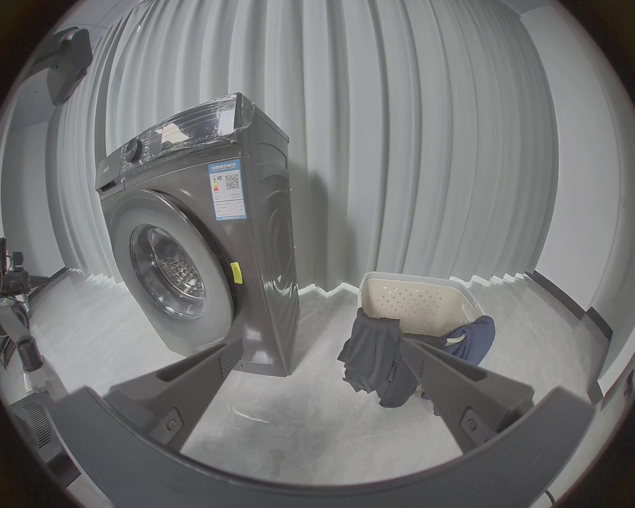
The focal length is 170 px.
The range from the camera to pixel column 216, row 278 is 32.4 cm.
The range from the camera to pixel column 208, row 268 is 32.0 cm.
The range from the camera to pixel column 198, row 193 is 29.2 cm.
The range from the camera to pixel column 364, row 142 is 73.8 cm.
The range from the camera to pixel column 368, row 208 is 85.8 cm.
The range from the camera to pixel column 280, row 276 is 51.6 cm.
